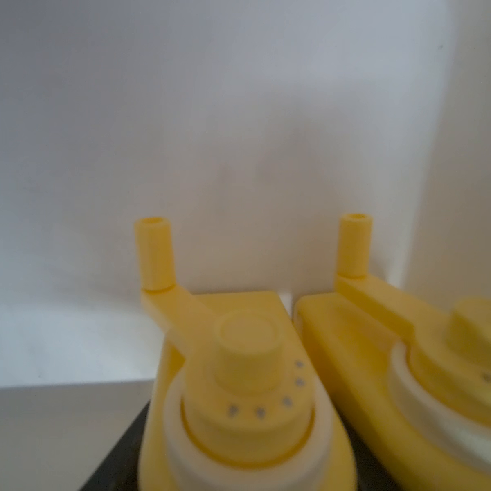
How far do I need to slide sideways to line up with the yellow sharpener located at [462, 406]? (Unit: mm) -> right 45mm
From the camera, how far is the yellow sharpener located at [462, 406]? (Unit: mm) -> about 55mm
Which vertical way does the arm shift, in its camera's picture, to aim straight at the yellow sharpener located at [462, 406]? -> up
